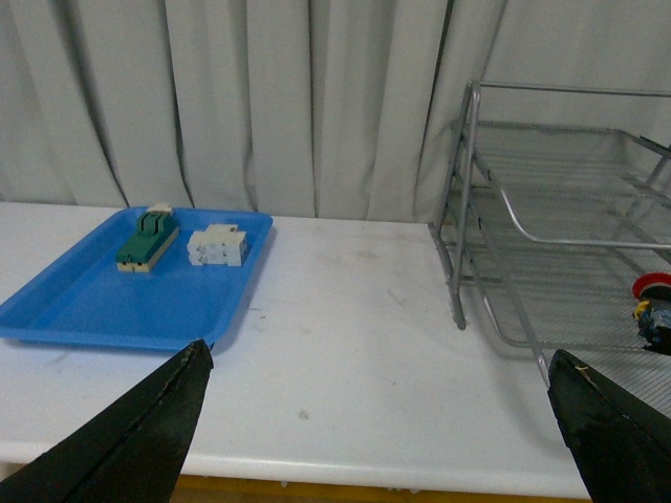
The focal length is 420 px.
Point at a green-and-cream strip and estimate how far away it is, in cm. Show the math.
Position in the image: (146, 241)
Opposite edges: (136, 232), (164, 253)
Span in the image = √((164 − 136)² + (253 − 232)²) = 35 px
True span ≈ 5.4 cm
Depth = focal length × true span / span in the image = 420 × 5.4 / 35 = 64.8 cm
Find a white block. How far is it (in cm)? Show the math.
Position in the image: (217, 247)
Opposite edges: (188, 244), (246, 246)
Span in the image = √((246 − 188)² + (246 − 244)²) = 58 px
True span ≈ 8.2 cm
Depth = focal length × true span / span in the image = 420 × 8.2 / 58 = 59.4 cm
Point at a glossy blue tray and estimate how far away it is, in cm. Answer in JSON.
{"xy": [74, 310], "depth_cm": 52.1}
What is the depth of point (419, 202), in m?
0.72
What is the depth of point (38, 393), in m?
0.41
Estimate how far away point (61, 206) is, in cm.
76.8
